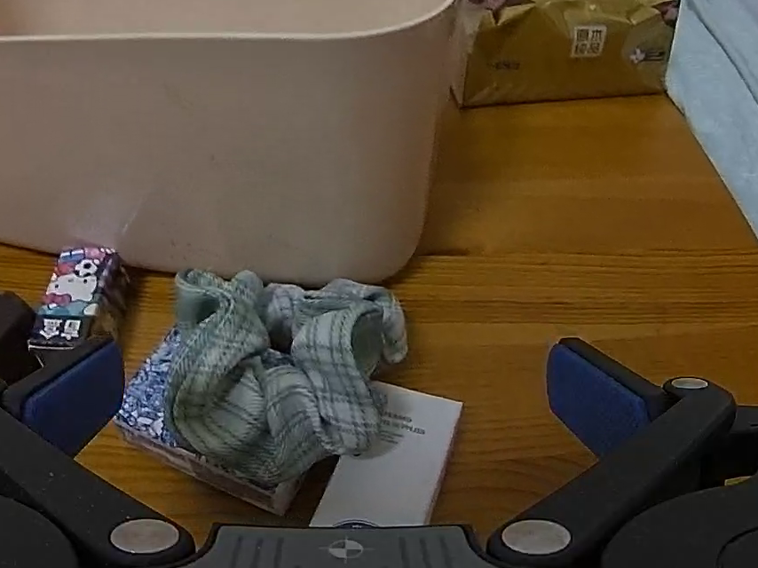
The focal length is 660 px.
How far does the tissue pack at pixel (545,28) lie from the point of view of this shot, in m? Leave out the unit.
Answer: 0.336
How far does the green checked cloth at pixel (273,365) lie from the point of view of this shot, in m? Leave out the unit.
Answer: 0.184
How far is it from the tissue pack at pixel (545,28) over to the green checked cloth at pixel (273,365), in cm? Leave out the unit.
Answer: 24.0
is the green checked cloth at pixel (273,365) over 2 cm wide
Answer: Yes
